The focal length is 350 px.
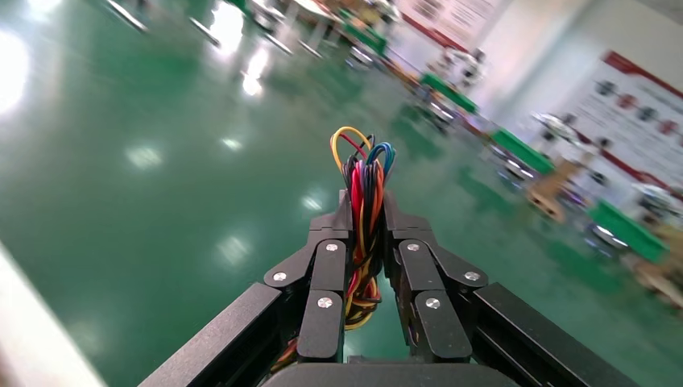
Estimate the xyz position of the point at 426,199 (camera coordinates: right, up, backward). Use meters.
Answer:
(0.763, -0.021, -3.245)

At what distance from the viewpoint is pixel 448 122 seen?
5.762m

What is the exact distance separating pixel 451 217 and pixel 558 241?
1.710 meters

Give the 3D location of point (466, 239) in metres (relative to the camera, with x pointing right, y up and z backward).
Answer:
(1.057, -0.365, -3.015)

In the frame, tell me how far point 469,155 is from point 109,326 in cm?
468.7

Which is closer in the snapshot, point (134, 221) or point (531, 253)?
point (134, 221)

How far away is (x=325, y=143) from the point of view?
3119mm

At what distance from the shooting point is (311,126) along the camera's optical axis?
323.9cm

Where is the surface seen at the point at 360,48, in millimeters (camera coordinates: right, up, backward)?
(314, 2790, -6586)

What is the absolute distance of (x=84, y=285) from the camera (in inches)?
52.22

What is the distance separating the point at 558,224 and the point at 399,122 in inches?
94.30

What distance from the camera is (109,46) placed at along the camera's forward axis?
2667 mm

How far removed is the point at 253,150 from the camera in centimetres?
250.2

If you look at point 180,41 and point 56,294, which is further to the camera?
point 180,41

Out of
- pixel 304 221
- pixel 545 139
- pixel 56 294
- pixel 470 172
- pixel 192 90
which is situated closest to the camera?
pixel 56 294

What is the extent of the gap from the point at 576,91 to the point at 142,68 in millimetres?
5828

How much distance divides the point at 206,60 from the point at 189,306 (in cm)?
259.1

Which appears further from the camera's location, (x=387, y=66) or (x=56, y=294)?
(x=387, y=66)

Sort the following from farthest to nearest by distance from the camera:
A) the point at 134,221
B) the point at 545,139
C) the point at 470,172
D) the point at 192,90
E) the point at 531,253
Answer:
the point at 545,139 → the point at 470,172 → the point at 531,253 → the point at 192,90 → the point at 134,221

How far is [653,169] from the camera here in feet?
17.102

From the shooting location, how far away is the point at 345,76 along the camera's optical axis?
4.997 m

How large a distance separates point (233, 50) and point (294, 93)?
0.839 meters

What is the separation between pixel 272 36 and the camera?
4785 mm
